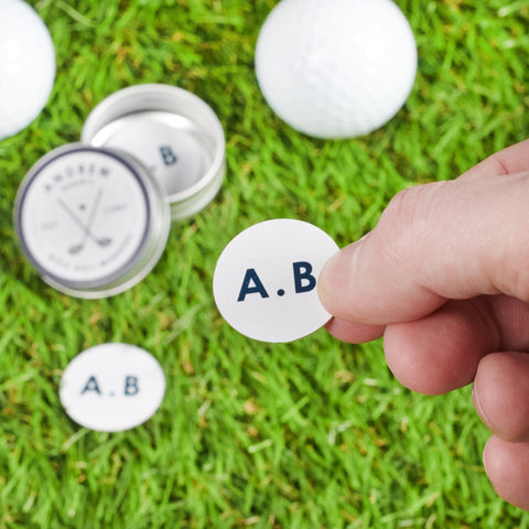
(1) How wide do my fingers need to spread to hold the golf ball marker on grass at pixel (x=112, y=387), in mm?
Solution: 29 millimetres
(2) How much is the width of the metallic rim of tin at pixel (x=142, y=251), in mm?
Solution: 40 millimetres
